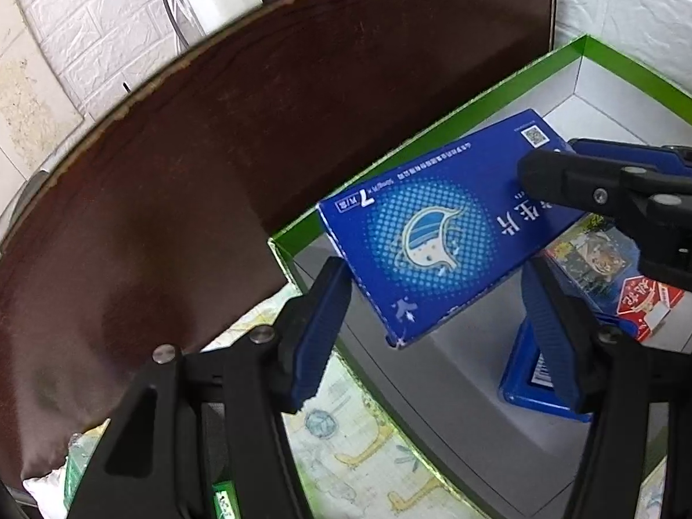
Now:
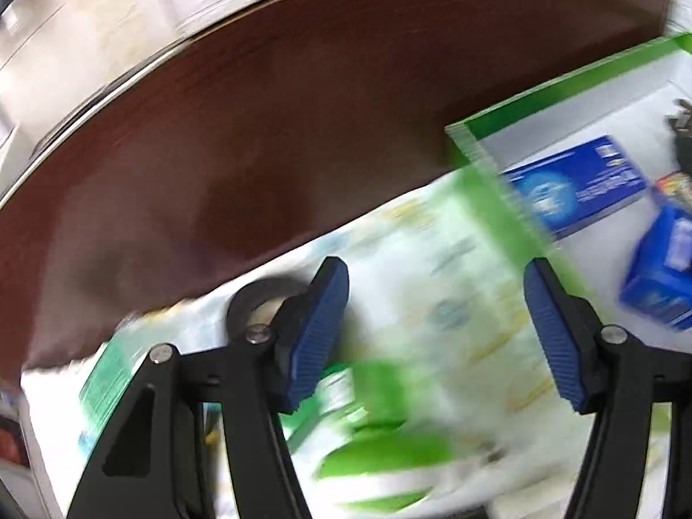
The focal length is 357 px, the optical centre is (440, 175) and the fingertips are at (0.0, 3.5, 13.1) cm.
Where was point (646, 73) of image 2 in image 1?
[544, 90]
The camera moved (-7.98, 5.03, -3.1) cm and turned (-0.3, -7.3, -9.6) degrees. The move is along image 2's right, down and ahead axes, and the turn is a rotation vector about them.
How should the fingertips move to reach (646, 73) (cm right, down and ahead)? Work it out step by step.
Same point in image 1: (544, 90)
Lens distortion: too large to triangulate
Depth ≈ 27.6 cm
Right of the camera ≈ 18.8 cm
Down from the camera ≈ -9.3 cm
Offset = (right, down, depth) - fingertips = (18.8, -9.3, 27.6) - (0.0, 3.5, 13.1) = (18.8, -12.8, 14.5) cm
Between the fingers? no
